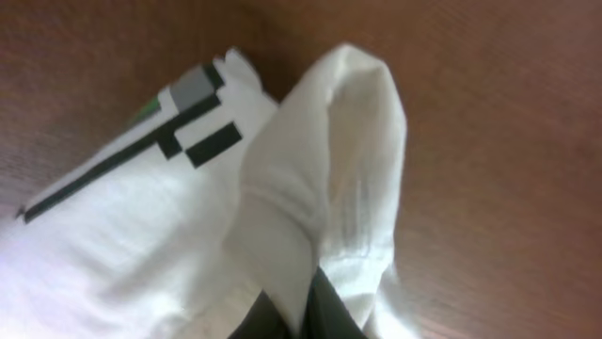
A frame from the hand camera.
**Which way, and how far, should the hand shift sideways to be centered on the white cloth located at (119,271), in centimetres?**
left: 8.1 cm

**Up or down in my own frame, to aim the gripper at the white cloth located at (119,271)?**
down

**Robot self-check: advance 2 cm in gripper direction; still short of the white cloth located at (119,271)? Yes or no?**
yes

